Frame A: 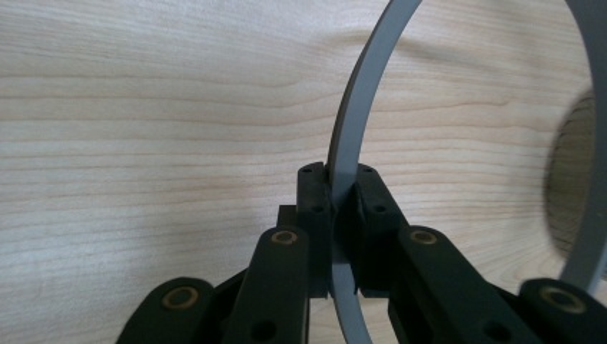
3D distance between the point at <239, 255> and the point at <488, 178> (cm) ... 17.7
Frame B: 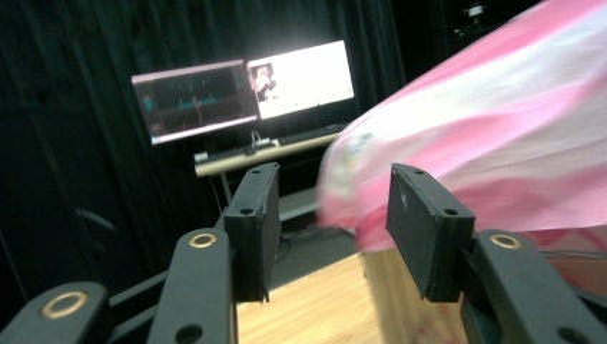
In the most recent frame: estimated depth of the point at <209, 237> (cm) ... 7.0
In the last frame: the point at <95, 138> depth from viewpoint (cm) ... 167.4
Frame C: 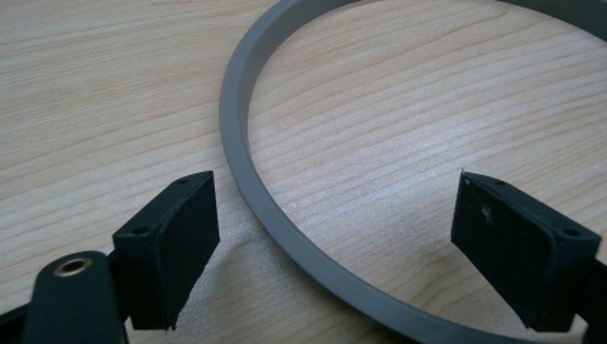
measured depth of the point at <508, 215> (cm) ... 7.0
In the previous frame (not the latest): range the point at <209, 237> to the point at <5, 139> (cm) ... 146.9
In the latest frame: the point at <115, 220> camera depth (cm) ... 11.6
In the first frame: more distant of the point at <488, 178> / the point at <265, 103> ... point at <488, 178>
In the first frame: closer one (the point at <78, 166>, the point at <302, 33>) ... point at <78, 166>
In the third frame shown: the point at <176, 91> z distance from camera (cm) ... 15.2
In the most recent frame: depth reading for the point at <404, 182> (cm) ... 12.1
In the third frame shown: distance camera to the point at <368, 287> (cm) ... 7.7
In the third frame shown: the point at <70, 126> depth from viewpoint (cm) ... 14.2
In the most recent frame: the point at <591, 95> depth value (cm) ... 14.2
